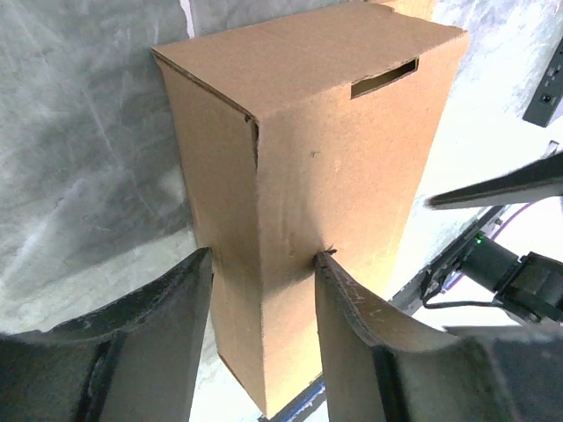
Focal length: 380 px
The point at (224, 251) lies at roughly 13.8 centimetres from the camera.
Along the camera's viewing axis, the point at (234, 302) is 15.5 centimetres out.
The distance from the camera to the point at (62, 182) is 11.2 centimetres.
The point at (7, 36) is at a depth of 8.6 centimetres.
Out of the point at (522, 34) and the point at (442, 288), the one further from the camera is the point at (442, 288).
The segment joining the point at (62, 182) and the point at (7, 36) has a length of 4.1 centimetres.
The point at (442, 288) and the point at (373, 117) are 50.7 centimetres apart.
